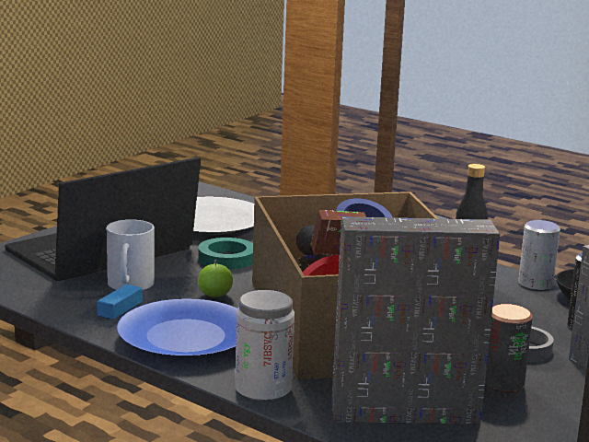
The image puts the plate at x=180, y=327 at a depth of 1.86 m.
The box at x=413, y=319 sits 1.53 m from the camera.
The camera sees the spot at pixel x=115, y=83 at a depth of 5.89 m.
